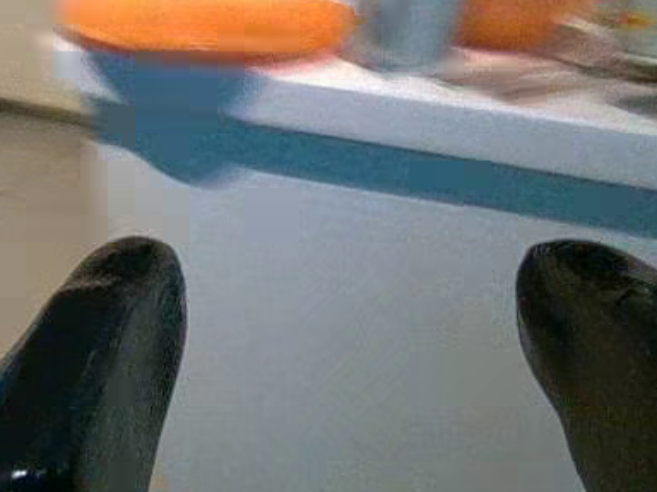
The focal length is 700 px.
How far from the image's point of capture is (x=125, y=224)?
535 mm

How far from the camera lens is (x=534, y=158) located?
0.42m

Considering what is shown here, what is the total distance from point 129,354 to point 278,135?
40.2cm

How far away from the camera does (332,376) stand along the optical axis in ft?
1.82

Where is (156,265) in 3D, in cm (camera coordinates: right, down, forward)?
(-2.3, 0.3, 9.1)

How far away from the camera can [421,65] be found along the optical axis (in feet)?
1.50

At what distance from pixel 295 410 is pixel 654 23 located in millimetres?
426

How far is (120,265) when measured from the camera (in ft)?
0.28

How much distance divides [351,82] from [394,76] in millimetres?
37

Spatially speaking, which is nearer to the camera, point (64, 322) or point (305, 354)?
point (64, 322)

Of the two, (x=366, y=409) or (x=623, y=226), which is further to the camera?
(x=366, y=409)

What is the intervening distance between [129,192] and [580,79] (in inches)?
13.18

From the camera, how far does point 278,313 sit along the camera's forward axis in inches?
21.23

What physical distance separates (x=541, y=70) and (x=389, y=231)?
0.520 feet

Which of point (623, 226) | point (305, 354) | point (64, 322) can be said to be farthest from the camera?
point (305, 354)

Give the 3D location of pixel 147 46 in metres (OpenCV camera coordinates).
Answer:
(-0.114, -0.125, 0.425)

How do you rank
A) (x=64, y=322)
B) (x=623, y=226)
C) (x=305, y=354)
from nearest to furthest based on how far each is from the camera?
(x=64, y=322)
(x=623, y=226)
(x=305, y=354)

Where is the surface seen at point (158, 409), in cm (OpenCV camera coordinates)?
(-2.2, 2.1, 9.0)

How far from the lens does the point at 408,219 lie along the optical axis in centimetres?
47.4

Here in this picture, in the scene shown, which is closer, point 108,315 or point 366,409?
point 108,315

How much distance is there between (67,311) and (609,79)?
488 mm

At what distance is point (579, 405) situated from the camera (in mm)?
89

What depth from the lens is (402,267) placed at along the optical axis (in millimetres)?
493
